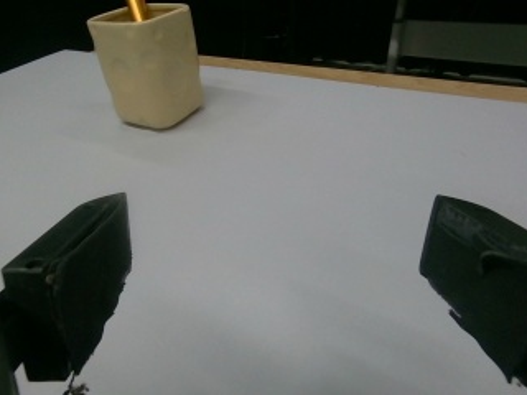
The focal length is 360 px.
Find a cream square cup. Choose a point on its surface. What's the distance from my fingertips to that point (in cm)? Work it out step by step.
Where the fingertips would meet: pixel (268, 218), depth ~ 11.2 cm
Cream square cup: pixel (144, 50), depth ~ 32.9 cm
Forward = object depth - fingertip depth = 32.9 - 11.2 = 21.7 cm
Right of the fingertips ~ -9.7 cm
Down from the fingertips ~ -14.2 cm
Straight-line distance = sqrt(forward**2 + right**2 + down**2) = sqrt(21.7**2 + (-9.7)**2 + (-14.2)**2) = 27.7 cm
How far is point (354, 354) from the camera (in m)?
0.18
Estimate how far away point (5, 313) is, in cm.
6.3
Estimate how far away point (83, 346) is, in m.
0.07
